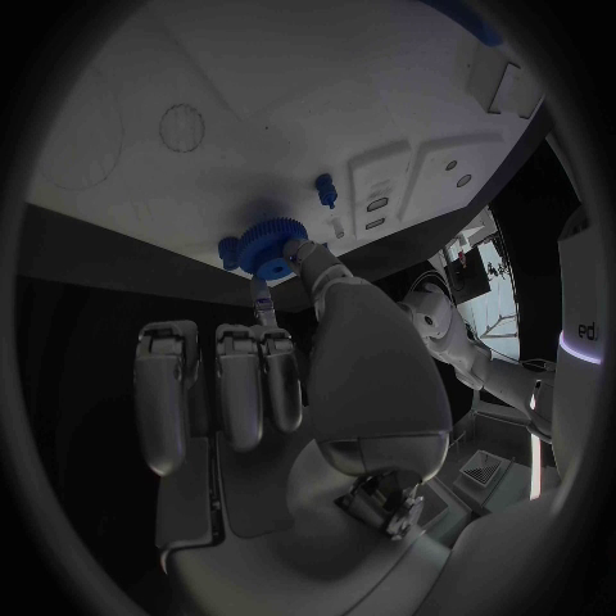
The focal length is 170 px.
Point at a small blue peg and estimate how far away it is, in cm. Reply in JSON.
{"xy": [327, 191], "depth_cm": 11.6}
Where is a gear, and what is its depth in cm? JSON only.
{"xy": [266, 243], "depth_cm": 12.8}
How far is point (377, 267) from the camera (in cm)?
42.8
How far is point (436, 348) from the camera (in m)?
0.319
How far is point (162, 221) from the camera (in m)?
0.097
